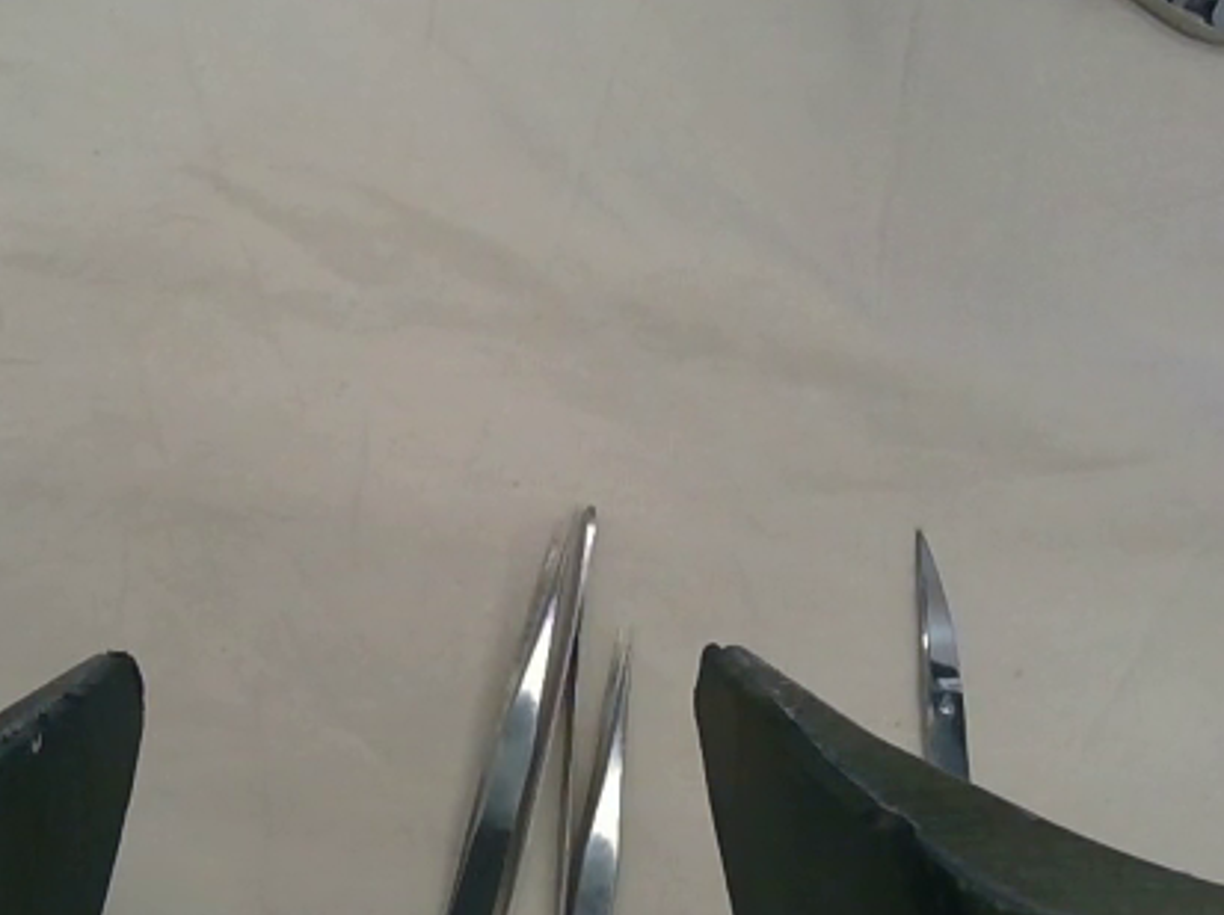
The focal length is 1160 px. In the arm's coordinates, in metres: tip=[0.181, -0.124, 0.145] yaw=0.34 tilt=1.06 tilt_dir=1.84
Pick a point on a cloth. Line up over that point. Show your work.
Cloth: pixel (448, 152)
Where the gripper would land: (370, 704)
Error right in the picture ~ 0.017 m
Error up in the picture ~ 0.143 m
Picture right, in the arm's axes = (cos(yaw), sin(yaw)) = (cos(0.34), sin(0.34)) = (0.943, 0.333)
Picture up, in the arm's axes = (-sin(yaw), cos(yaw)) = (-0.333, 0.943)
Move = error right * picture right + error up * picture up = 0.017 * (0.943, 0.333) + 0.143 * (-0.333, 0.943) = (-0.032, 0.141) m
New position = tip + move = (0.181, -0.124) + (-0.032, 0.141) = (0.149, 0.017) m
Distance to move = sqrt((-0.032)**2 + 0.141**2) = 0.145 m
Lined up already (within 0.02 m)? 0.145 >= 0.02, so no
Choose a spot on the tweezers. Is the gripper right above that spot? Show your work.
Tweezers: pixel (546, 652)
Where the gripper would land: (370, 704)
Error right in the picture ~ 0.043 m
Error up in the picture ~ 0.013 m
Picture right, in the arm's axes = (cos(yaw), sin(yaw)) = (cos(0.34), sin(0.34)) = (0.943, 0.333)
Picture up, in the arm's axes = (-sin(yaw), cos(yaw)) = (-0.333, 0.943)
Move = error right * picture right + error up * picture up = 0.043 * (0.943, 0.333) + 0.013 * (-0.333, 0.943) = (0.036, 0.027) m
New position = tip + move = (0.181, -0.124) + (0.036, 0.027) = (0.217, -0.097) m
Distance to move = sqrt(0.036**2 + 0.027**2) = 0.045 m
Lined up (within 0.02 m)? 0.045 >= 0.02, so no
